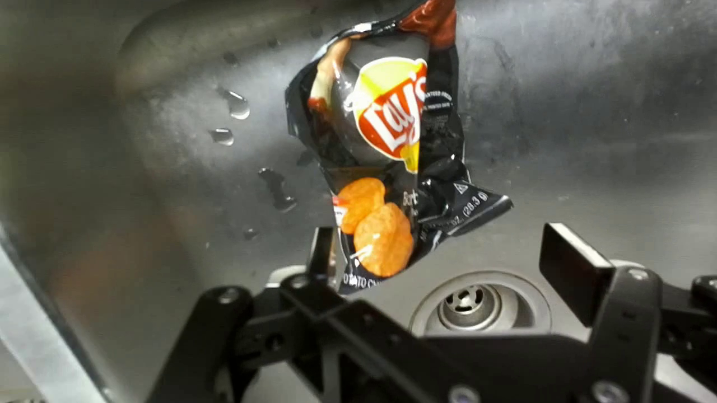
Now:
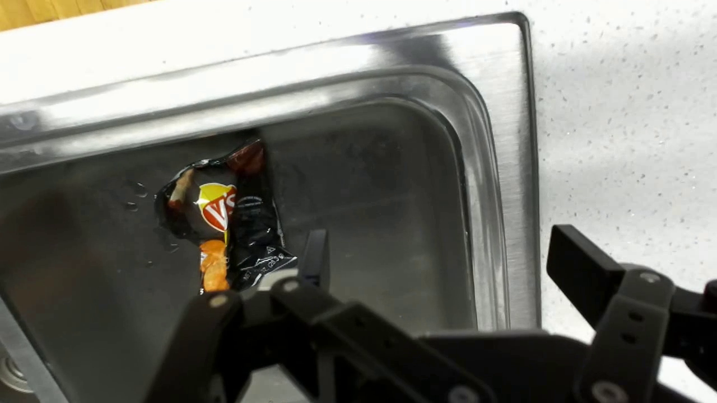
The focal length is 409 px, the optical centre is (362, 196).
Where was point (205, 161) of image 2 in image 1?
[364, 26]
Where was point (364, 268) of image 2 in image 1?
[585, 219]
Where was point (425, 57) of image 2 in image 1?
out of view
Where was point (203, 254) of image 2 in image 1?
[344, 207]
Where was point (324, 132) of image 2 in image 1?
out of view
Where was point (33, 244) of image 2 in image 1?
[76, 180]
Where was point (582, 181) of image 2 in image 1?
out of view
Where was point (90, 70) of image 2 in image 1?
out of view
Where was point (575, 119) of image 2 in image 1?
out of view
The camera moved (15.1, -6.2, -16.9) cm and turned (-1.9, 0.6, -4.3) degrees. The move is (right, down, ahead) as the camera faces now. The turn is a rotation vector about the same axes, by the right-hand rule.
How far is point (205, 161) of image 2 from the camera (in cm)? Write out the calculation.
Same point in image 1: (364, 26)
Lens distortion: small
With the camera's turn undone = (364, 26) rotated by (1.9, -0.6, 4.3) degrees = (373, 10)
Disparity in x = 373 - 205 = 168 px
Pixels from centre = 373 - 362 = 11 px
Depth = (focal length × move right - pixels from centre × move ahead) / disparity = (409 × 15.1 - 11 × (-16.9)) / 168 = (6175.9 - (-185.9)) / 168 = 6361.8 / 168 = 37.9 cm
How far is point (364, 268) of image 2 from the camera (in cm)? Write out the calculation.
Same point in image 1: (585, 219)
Lens distortion: small
With the camera's turn undone = (585, 219) rotated by (1.9, -0.6, 4.3) degrees = (577, 222)
Disparity in x = 577 - 364 = 213 px
Pixels from centre = 577 - 362 = 215 px
Depth = (focal length × move right - pixels from centre × move ahead) / disparity = (409 × 15.1 - 215 × (-16.9)) / 213 = (6175.9 - (-3633.5)) / 213 = 9809.4 / 213 = 46.1 cm
